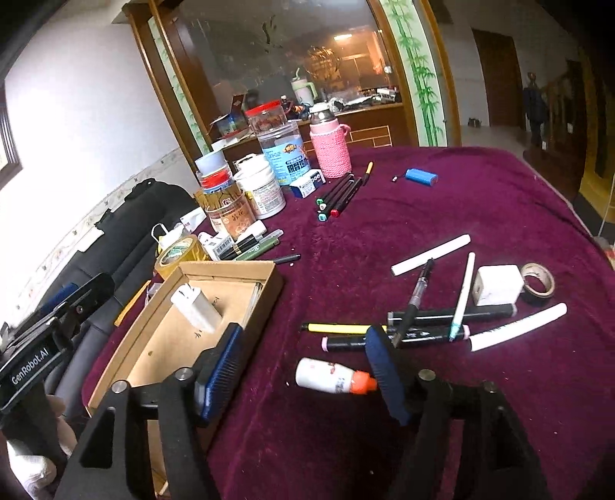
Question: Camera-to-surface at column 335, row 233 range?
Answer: ~37.9 cm

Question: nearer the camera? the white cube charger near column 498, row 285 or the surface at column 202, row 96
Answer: the white cube charger near column 498, row 285

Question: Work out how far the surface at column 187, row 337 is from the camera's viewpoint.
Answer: ~28.8 cm

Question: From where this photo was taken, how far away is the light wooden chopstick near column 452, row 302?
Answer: I don't see a light wooden chopstick.

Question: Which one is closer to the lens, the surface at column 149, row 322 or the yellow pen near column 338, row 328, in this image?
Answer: the yellow pen near column 338, row 328

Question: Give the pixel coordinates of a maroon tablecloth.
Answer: column 442, row 215

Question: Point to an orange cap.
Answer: column 361, row 382

